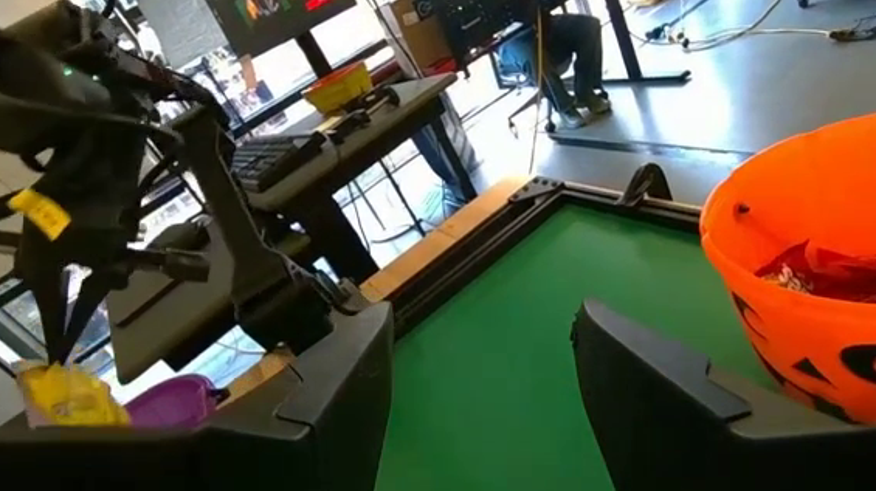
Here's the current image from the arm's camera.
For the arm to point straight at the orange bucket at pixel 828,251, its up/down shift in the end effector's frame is 3 in down.
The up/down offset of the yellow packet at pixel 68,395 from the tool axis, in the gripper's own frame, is 8 in down.
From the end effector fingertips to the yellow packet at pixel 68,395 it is 16 in.
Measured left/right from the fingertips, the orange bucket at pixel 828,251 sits 10 in right.
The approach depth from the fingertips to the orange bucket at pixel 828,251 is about 9 in.
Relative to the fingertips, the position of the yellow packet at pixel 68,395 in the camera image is lower.
